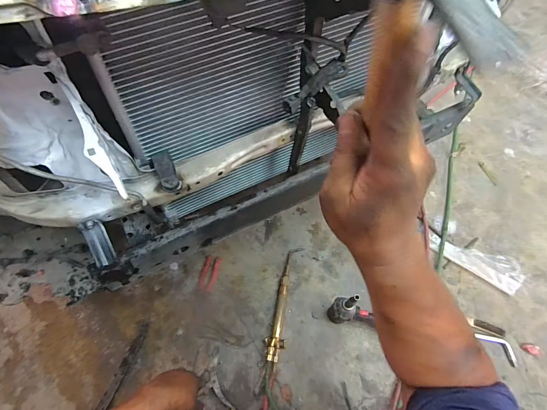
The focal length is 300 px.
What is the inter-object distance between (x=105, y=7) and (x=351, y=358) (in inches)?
36.22

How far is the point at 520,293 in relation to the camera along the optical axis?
102.1 cm

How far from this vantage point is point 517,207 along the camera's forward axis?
1183mm

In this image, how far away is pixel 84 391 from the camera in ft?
2.419

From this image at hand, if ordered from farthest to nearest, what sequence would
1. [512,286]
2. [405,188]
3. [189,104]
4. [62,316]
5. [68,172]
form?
1. [512,286]
2. [62,316]
3. [189,104]
4. [68,172]
5. [405,188]

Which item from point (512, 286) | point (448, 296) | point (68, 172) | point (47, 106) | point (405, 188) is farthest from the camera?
point (512, 286)

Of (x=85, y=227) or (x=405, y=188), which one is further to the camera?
(x=85, y=227)

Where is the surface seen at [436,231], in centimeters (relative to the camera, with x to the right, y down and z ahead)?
(55.5, 9.9, 109.3)

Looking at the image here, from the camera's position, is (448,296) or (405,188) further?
(448,296)

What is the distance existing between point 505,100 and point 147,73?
60.91 inches

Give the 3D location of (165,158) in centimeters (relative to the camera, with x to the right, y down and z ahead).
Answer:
(-19.3, -8.0, 51.9)

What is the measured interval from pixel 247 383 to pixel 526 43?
7.113 ft

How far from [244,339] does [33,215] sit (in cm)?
64.6

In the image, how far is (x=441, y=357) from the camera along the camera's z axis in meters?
0.324

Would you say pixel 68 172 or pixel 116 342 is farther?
pixel 116 342

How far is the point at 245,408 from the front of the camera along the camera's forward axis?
0.783 meters

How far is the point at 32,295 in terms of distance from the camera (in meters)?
0.856

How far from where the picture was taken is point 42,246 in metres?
0.737

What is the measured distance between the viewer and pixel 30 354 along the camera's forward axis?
0.781 meters

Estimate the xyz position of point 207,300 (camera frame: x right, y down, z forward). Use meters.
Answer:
(-0.211, 0.302, 0.908)

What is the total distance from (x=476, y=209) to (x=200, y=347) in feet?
3.484

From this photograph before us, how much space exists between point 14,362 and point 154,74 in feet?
2.963

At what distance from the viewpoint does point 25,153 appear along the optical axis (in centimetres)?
39.9
